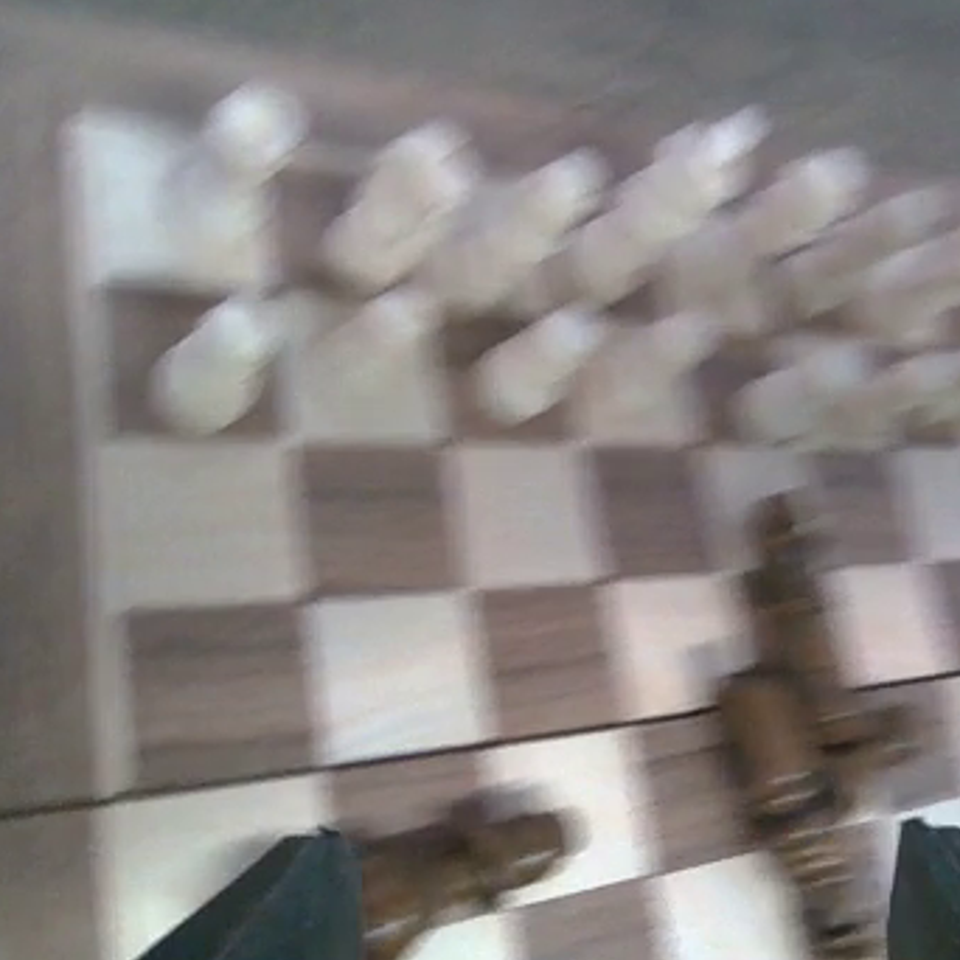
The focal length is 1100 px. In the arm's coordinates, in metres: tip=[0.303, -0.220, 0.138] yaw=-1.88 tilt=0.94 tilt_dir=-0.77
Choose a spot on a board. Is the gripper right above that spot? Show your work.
Board: at (374, 610)
Going straight down, the gripper lands at: (300, 913)
Error right in the picture ≈ 0.008 m
Error up in the picture ≈ 0.051 m
Picture right, in the arm's axes = (cos(yaw), sin(yaw)) = (cos(-1.88), sin(-1.88)) = (-0.304, -0.953)
Picture up, in the arm's axes = (-sin(yaw), cos(yaw)) = (0.953, -0.304)
Move = error right * picture right + error up * picture up = 0.008 * (-0.304, -0.953) + 0.051 * (0.953, -0.304) = (0.046, -0.023) m
Goal = tip + move = (0.303, -0.220) + (0.046, -0.023) = (0.349, -0.243) m
Distance to move = sqrt(0.046^2 + (-0.023)^2) = 0.051 m
Lined up (within 0.02 m)? 0.051 >= 0.02, so no
